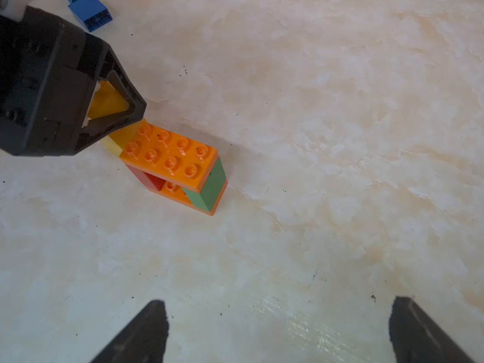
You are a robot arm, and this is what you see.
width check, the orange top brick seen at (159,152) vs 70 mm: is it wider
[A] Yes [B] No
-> B
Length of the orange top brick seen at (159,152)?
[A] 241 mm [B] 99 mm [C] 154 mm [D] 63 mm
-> D
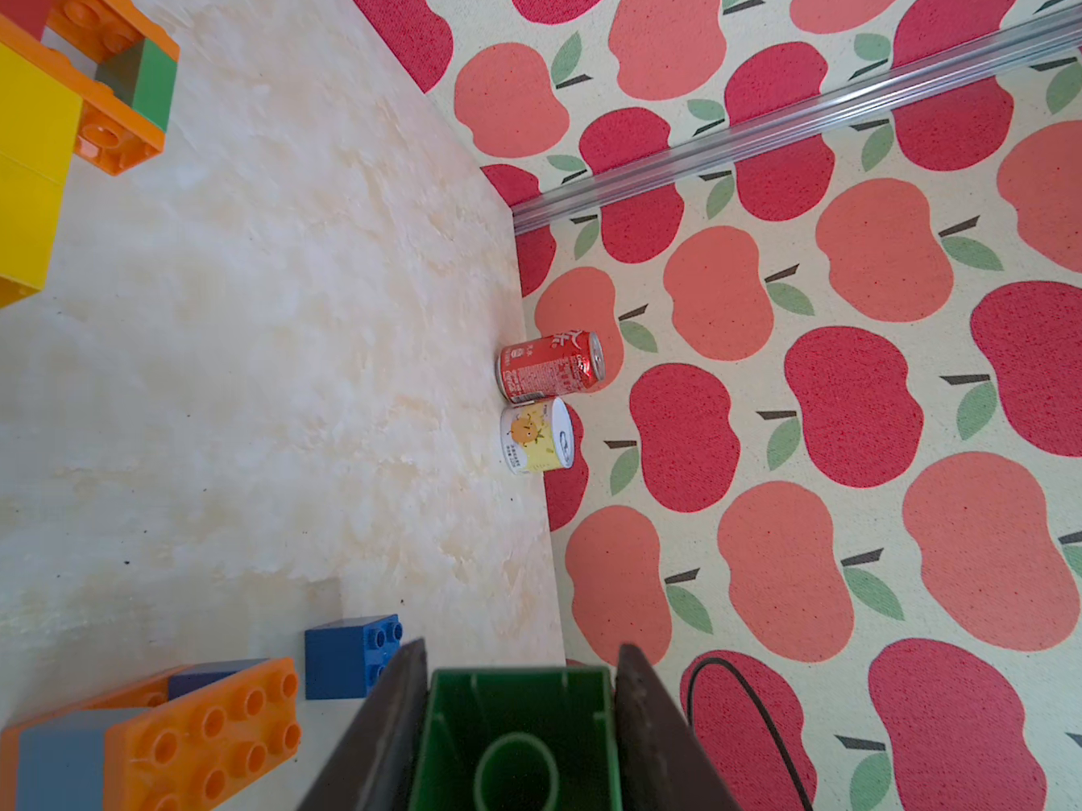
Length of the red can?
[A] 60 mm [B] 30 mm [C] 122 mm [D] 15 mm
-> C
